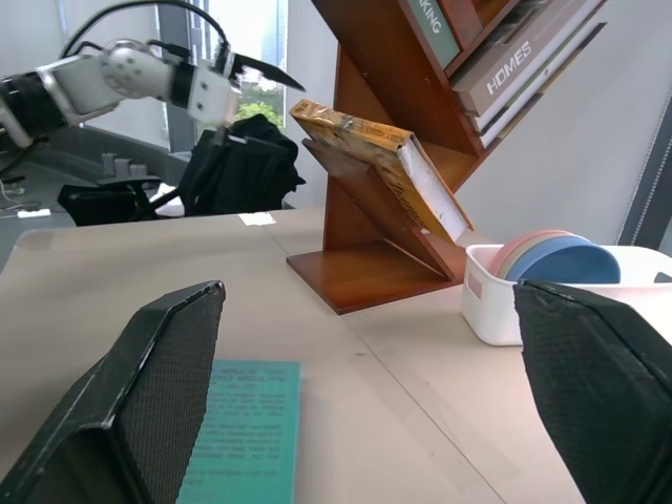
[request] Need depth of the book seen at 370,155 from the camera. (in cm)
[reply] 41.5 cm
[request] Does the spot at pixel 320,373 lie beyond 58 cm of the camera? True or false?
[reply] false
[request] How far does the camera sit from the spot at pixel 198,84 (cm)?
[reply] 43.1 cm
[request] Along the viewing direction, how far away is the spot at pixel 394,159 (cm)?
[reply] 37.0 cm
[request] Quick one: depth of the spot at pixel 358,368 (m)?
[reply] 0.417 m
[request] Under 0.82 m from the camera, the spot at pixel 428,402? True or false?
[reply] true
